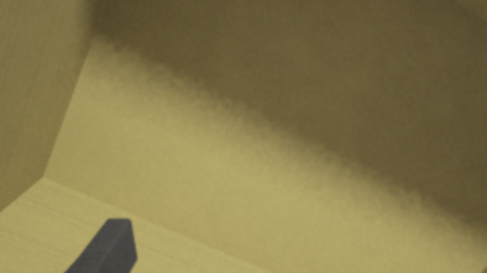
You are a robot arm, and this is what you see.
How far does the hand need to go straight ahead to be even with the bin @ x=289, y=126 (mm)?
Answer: ~121 mm
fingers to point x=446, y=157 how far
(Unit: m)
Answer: ~0.151 m
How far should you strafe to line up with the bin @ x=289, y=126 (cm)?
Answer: left by 1.1 cm
